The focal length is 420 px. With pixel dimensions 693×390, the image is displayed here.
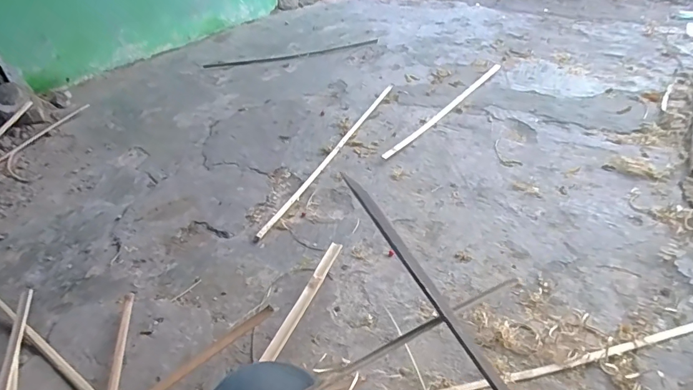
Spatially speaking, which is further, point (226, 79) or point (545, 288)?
point (226, 79)

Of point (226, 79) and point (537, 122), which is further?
point (226, 79)

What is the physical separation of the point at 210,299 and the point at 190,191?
50.1 cm

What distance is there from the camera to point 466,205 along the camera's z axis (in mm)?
1289

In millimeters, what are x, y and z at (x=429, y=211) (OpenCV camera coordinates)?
(249, 51, 1274)

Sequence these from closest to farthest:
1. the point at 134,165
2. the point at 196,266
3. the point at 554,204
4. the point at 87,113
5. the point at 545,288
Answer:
the point at 545,288 < the point at 196,266 < the point at 554,204 < the point at 134,165 < the point at 87,113

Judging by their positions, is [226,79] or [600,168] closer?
[600,168]

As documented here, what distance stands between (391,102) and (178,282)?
122.0cm

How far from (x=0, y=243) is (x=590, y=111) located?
2179 mm

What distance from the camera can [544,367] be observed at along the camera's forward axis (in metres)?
0.856

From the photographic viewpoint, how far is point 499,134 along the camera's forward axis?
1625mm

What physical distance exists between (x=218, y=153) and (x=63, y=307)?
757mm

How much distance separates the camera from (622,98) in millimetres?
1792

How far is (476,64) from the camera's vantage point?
7.324ft

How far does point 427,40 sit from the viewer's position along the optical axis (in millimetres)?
2608

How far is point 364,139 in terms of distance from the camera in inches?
64.59

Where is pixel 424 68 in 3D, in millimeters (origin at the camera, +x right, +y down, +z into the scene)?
(413, -666, 2244)

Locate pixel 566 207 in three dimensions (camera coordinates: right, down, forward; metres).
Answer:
(0.650, 0.037, 1.254)

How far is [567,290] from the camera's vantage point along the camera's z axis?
1.019m

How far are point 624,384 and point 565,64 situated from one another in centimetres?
178.6

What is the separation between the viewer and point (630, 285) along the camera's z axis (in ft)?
3.360

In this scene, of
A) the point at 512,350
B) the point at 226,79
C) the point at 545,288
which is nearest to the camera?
the point at 512,350

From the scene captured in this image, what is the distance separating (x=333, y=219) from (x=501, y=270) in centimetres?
49.2
